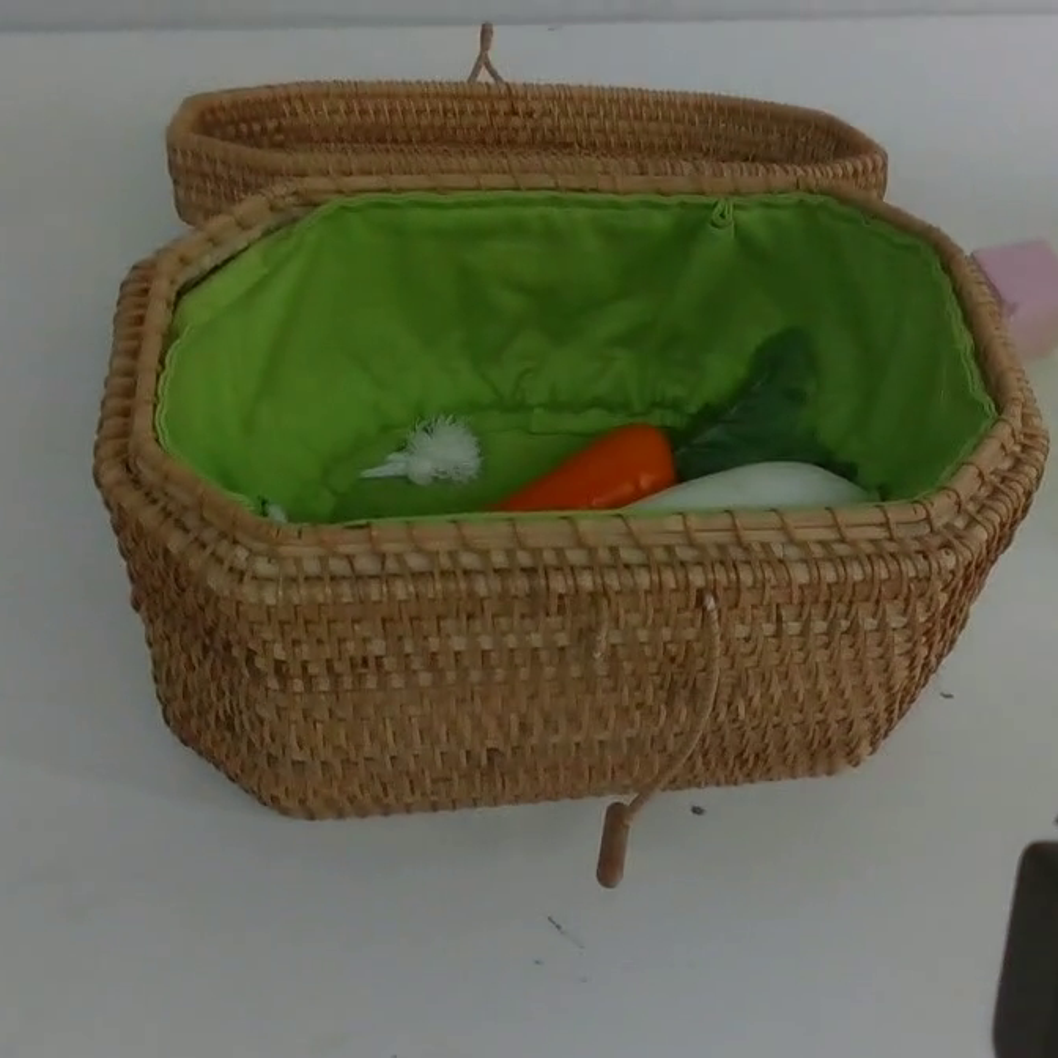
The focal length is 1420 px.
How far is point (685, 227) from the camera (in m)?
0.465
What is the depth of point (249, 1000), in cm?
41.1
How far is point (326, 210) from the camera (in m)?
0.446
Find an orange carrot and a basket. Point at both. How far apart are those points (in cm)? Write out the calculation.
Orange carrot: at (594, 471), depth ≈ 48.7 cm
Basket: at (564, 662), depth ≈ 37.2 cm
Difference in the image plane ≈ 6.0 cm
Depth difference = 48.7 − 37.2 = 11.5 cm
Straight-line distance = √(difference in the image plane² + depth difference²) = √(6.0² + 11.5²) = 13.0 cm
